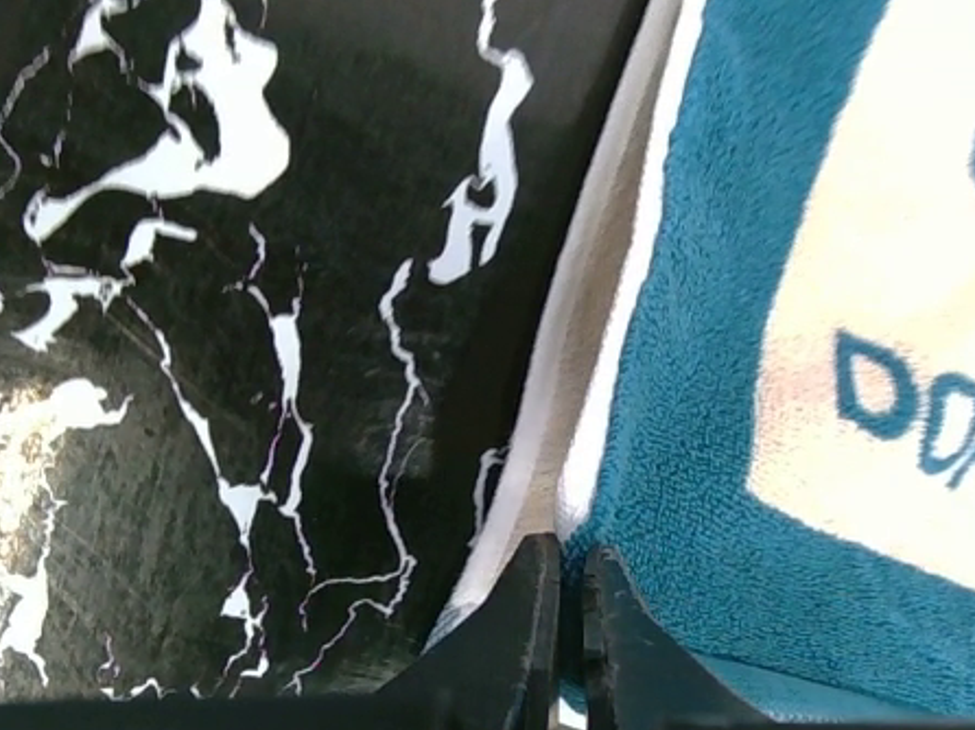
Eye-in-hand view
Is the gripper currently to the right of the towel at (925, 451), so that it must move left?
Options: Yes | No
No
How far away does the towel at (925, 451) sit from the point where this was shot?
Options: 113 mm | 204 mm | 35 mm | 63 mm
204 mm
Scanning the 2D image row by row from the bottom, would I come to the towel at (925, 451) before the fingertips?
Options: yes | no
no
